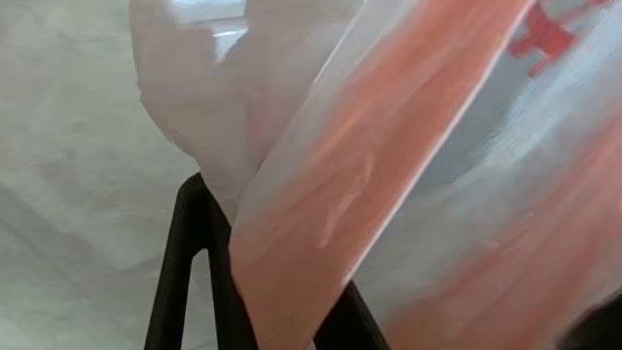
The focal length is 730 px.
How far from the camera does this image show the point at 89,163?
23.38 inches

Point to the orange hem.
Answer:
(339, 177)

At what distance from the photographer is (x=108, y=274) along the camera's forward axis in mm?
744

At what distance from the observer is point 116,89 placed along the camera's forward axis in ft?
1.747

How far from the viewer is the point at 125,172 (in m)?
0.618

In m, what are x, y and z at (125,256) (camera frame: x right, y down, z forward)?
(-0.192, 0.085, 0.724)

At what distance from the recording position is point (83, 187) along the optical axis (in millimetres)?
618

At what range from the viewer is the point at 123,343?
0.840 meters

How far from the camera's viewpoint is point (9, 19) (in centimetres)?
46.0

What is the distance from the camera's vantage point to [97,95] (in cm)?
52.9
